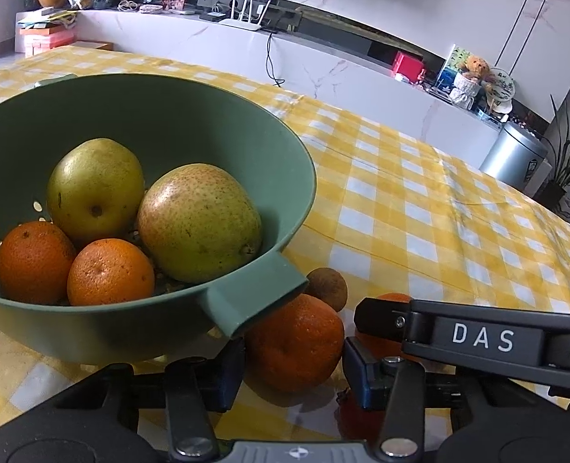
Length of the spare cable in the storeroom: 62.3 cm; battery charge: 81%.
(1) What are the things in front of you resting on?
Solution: They are on a table covered with a checked tablecloth.
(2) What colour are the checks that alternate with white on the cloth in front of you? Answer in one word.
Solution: Yellow
(3) Depth reading at the orange at (296, 342)? (Unit: cm) No need to be exact.
Solution: 13
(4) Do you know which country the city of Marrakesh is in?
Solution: Marrakesh is in Morocco.
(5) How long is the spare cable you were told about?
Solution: It's 62.3 cm long.
(6) Which is farther from the spot the photo was taken from, the spot at (64, 112) or the spot at (163, 26)?
Solution: spot at (163, 26)
(7) From the camera, how far is the green bowl at (249, 136)? (Unit: cm) No need to be exact.
Solution: 21
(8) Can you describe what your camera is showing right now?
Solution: A bowl holding two pear-like fruits and two small orange citrus fruits sits on a table, with more fruit beside it near my black gripper.
